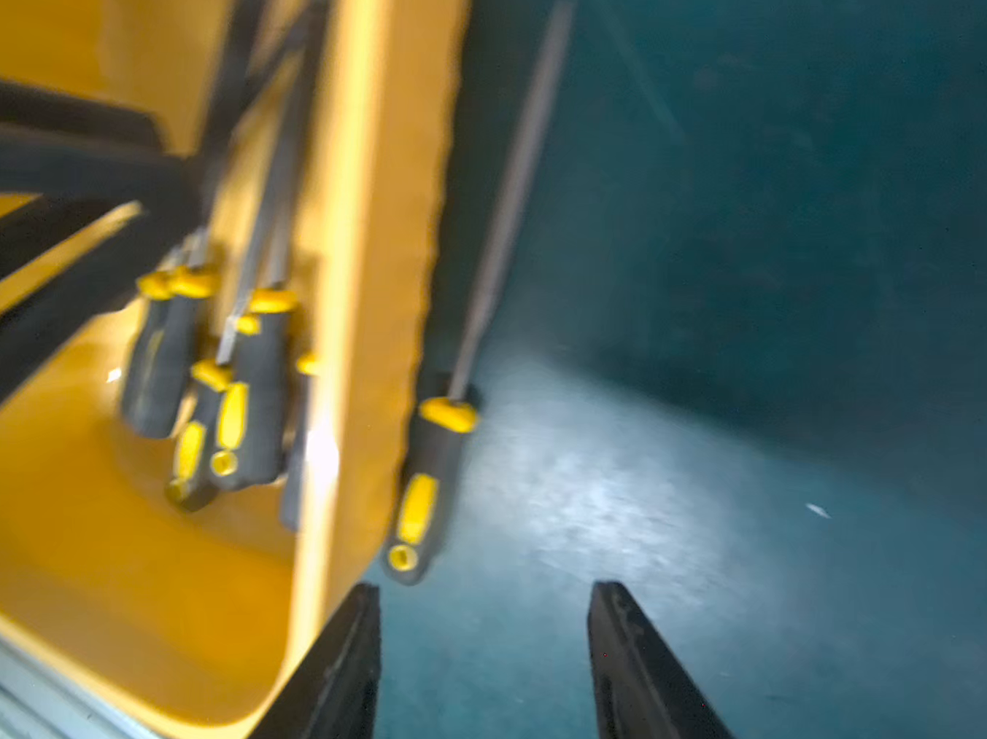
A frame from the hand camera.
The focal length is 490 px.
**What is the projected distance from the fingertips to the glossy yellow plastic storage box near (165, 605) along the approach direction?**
Roughly 4.4cm ahead of the tips.

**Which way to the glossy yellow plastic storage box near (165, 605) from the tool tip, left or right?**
Confirmed: left.

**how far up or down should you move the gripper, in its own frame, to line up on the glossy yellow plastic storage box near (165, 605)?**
You'd move 5.5cm down.

